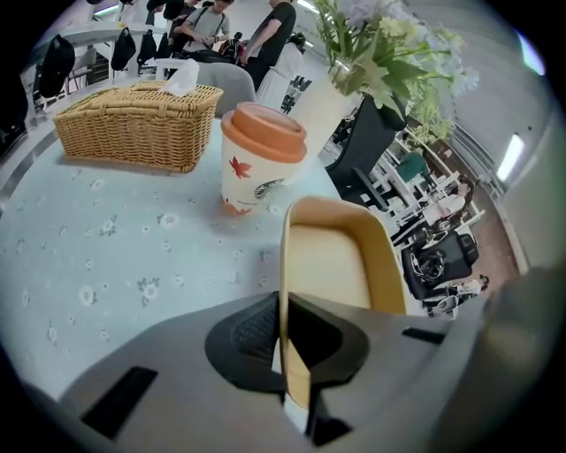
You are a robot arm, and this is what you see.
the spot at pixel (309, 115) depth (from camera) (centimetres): 14.5
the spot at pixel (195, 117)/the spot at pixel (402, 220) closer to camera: spot at pixel (195, 117)
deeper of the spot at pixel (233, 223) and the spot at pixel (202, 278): spot at pixel (233, 223)
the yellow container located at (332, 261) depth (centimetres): 15.5
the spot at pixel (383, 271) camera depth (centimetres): 14.0
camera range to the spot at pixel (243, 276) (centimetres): 13.9
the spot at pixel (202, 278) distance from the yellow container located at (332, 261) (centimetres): 14.8
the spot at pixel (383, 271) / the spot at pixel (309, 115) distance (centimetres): 22.3
